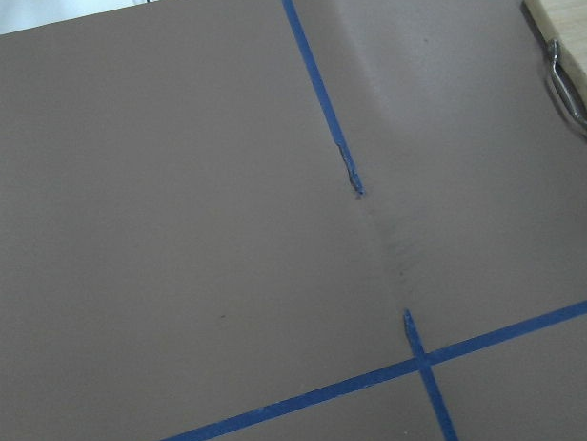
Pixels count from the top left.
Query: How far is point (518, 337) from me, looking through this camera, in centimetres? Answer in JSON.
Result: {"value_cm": 36.3}
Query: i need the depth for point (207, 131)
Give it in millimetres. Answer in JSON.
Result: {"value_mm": 406}
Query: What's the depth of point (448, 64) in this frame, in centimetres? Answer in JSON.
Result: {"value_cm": 43.8}
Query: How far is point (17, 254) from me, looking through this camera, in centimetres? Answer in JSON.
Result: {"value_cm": 36.5}
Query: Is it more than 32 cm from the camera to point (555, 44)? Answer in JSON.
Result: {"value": true}
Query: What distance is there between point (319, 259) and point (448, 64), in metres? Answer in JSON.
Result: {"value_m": 0.235}
